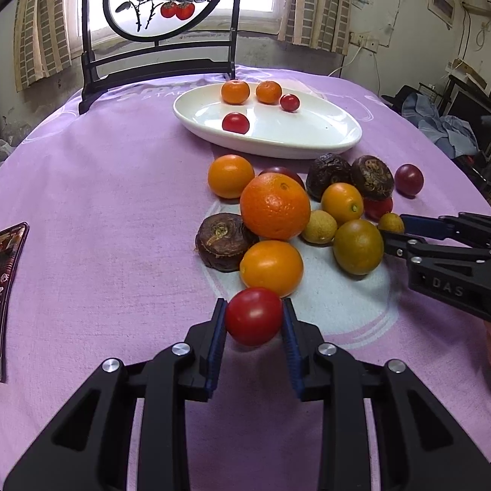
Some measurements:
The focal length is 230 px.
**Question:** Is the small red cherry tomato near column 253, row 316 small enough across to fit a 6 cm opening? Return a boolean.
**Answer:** true

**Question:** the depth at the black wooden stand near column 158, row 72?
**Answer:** Estimated at 38.5 cm.

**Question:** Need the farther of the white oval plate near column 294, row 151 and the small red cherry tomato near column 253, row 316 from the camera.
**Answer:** Farther: the white oval plate

